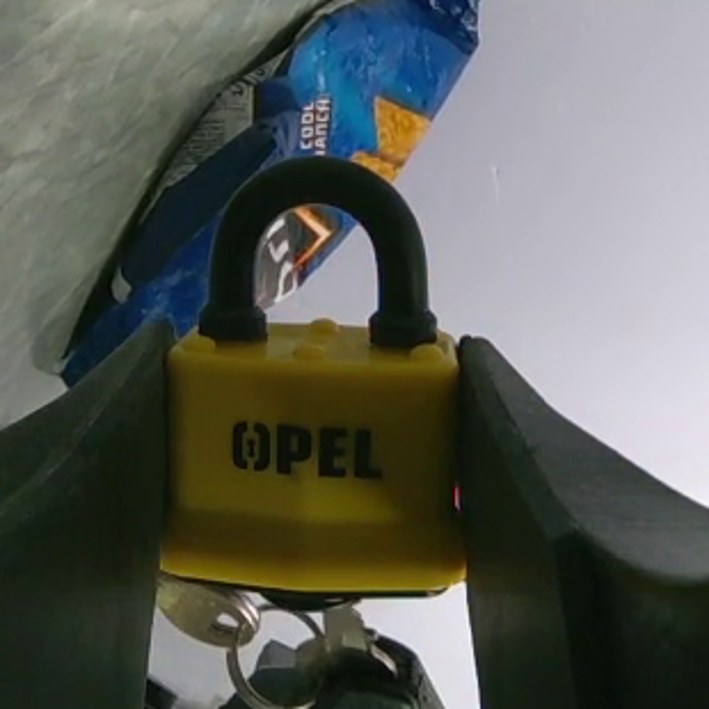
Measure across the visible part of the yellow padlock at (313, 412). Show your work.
Physical size ≈ 6.3 cm
Edges: (313, 158), (313, 593)
Size in pixels = 593 - 158 = 435 px
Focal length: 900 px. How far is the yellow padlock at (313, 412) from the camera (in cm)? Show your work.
Distance from the camera = focal length × physical size / size in pixels = 900 × 6.3 / 435 = 13.0 cm
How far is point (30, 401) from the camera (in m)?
0.410
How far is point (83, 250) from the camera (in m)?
0.336
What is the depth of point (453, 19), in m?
0.530
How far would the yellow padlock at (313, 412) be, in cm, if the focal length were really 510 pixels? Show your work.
Distance from the camera = focal length × physical size / size in pixels = 510 × 6.3 / 435 = 7.4 cm
